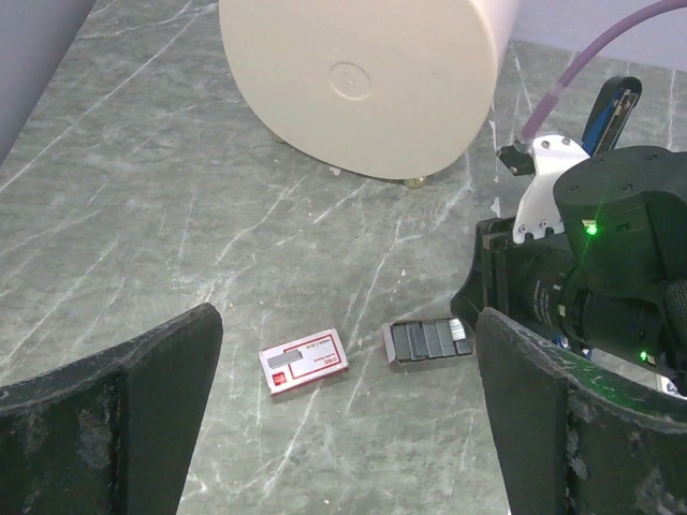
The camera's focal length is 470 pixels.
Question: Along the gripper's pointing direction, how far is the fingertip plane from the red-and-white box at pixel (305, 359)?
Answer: The gripper's remaining advance to be level with the red-and-white box at pixel (305, 359) is 0.099 m.

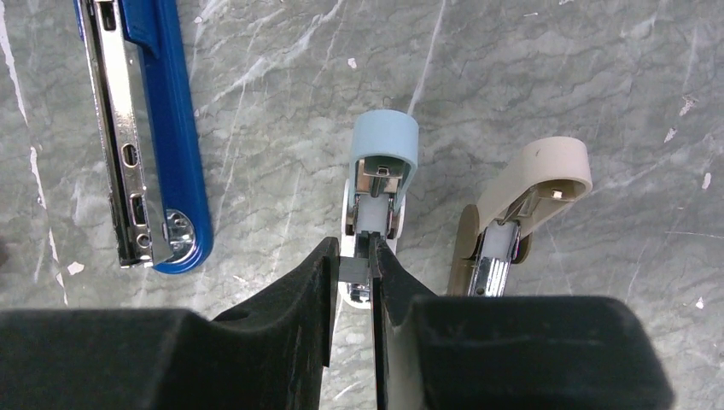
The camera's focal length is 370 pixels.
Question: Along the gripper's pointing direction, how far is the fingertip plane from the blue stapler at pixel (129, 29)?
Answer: The gripper's remaining advance to be level with the blue stapler at pixel (129, 29) is 0.067 m.

